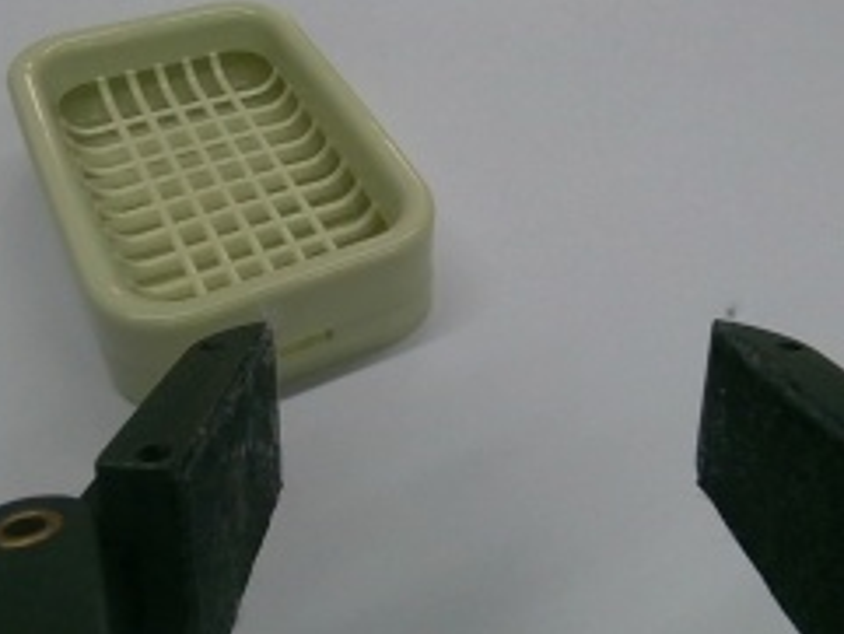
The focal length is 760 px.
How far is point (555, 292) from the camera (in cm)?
21.3
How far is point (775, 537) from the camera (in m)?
0.084
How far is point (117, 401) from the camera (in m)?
0.181
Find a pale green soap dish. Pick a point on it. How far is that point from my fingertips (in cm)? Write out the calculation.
Where the fingertips would meet: pixel (482, 376), depth: about 11.2 cm
Pale green soap dish: pixel (229, 197), depth: about 20.4 cm
Ahead = object depth - fingertip depth = 20.4 - 11.2 = 9.2 cm
Right of the fingertips: about -5.9 cm
Down from the fingertips: about -4.2 cm
Distance = sqrt(ahead^2 + right^2 + down^2) = sqrt(9.2^2 + (-5.9)^2 + (-4.2)^2) = 11.7 cm
